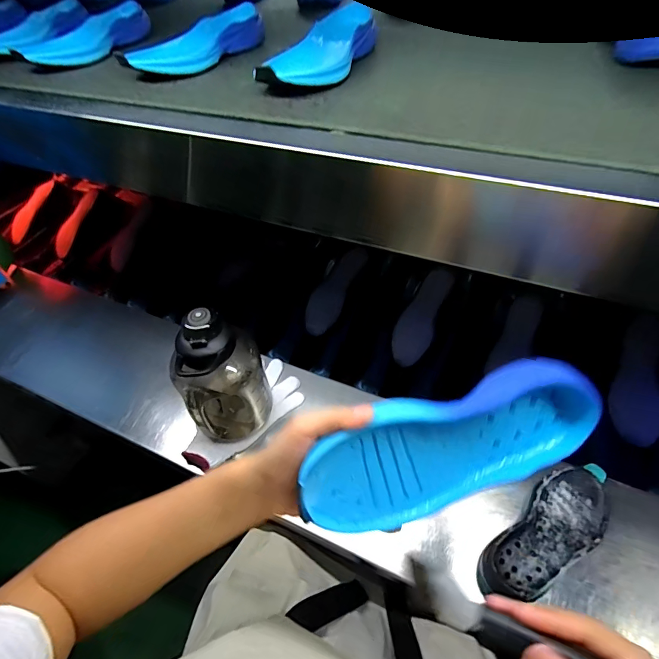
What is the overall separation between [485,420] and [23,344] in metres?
0.942

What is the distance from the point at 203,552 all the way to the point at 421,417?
0.650 feet

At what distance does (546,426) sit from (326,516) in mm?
190

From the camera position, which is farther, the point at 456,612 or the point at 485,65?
the point at 485,65

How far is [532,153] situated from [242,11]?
536 millimetres

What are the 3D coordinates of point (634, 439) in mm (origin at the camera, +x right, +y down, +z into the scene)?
(493, 179, 651)

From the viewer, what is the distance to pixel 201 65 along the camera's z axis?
570mm

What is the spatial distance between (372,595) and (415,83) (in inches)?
27.30

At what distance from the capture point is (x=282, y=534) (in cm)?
59.8

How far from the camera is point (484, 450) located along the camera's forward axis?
316 mm

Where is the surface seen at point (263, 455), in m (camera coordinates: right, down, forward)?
(-0.047, 0.091, 0.284)

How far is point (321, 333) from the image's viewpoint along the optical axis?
2.731 ft

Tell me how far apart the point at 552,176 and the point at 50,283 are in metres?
1.235

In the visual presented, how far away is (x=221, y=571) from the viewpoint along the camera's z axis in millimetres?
571

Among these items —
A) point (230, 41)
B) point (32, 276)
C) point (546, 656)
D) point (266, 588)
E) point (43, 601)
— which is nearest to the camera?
point (546, 656)

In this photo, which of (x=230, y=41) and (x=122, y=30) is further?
(x=122, y=30)

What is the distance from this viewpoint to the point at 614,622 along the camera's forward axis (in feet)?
1.546

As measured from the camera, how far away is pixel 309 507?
27.4 cm

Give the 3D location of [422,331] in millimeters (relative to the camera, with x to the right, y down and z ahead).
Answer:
(181, 5, 777)

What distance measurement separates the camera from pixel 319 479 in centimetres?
27.8

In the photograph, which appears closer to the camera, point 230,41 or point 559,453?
point 559,453

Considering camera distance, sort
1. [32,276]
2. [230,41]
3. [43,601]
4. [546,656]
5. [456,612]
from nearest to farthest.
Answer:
1. [546,656]
2. [456,612]
3. [43,601]
4. [230,41]
5. [32,276]

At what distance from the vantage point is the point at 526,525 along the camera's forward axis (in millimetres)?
515
